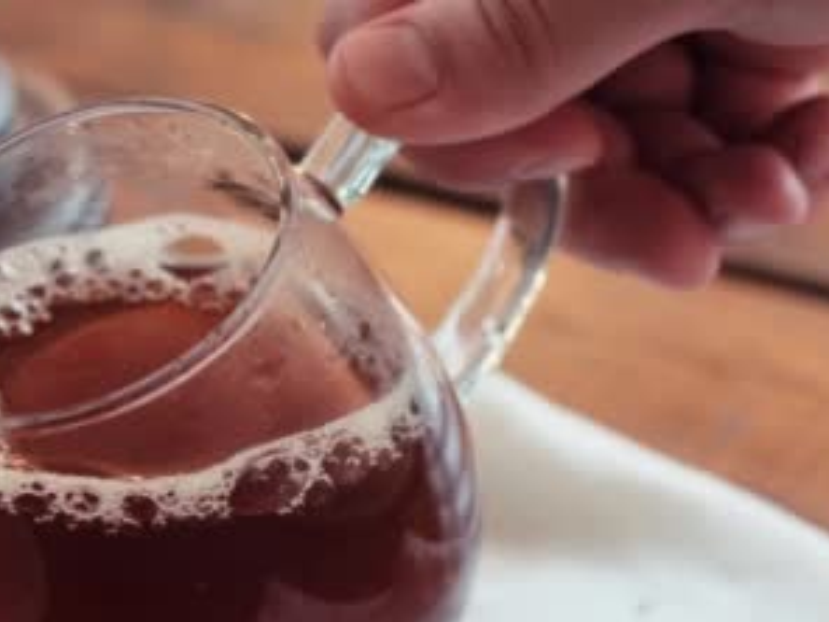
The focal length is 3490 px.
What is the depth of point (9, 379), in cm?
54.5
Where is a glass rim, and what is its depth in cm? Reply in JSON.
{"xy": [119, 393], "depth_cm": 49.9}
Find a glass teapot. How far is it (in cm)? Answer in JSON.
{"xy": [180, 444], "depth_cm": 51.1}
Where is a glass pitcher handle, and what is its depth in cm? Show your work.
Position in the image: (499, 261)
Opposite edges: (329, 124), (527, 315)
Size in the image = √((527 - 329)² + (315 - 124)²) = 275 px
Actual size ≈ 4.7 cm
Depth = focal length × actual size / size in the image = 3490 × 4.7 / 275 = 59.6 cm
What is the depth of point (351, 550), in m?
0.52
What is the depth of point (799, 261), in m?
0.75
